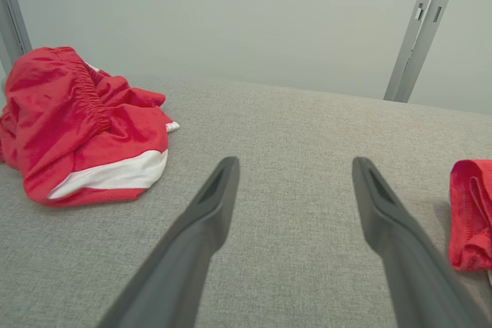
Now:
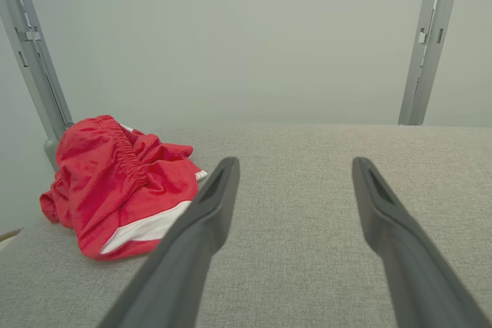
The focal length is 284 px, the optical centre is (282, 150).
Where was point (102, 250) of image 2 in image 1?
[51, 195]
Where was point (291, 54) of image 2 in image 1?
[282, 13]
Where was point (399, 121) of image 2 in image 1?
[386, 94]
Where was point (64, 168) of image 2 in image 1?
[12, 100]
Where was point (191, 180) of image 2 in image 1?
[160, 129]
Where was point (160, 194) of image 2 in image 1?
[123, 141]
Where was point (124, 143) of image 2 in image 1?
[85, 80]
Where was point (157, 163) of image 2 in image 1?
[122, 107]
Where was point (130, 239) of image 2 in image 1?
[84, 185]
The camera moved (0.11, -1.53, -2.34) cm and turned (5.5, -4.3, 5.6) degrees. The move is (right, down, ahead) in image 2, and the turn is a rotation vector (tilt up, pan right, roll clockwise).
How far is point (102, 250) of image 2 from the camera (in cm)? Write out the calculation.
Same point in image 1: (51, 195)
Lens distortion: too large to triangulate
Estimated depth ≈ 23.4 cm
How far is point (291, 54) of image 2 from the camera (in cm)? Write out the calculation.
Same point in image 1: (282, 13)
Lens distortion: small
With the camera's turn undone = (282, 13) rotated by (-5.5, 4.3, -5.6) degrees = (291, 45)
Parallax in y = 45 - 54 = -9 px, too small to triangulate
Estimated depth ≈ 73.8 cm
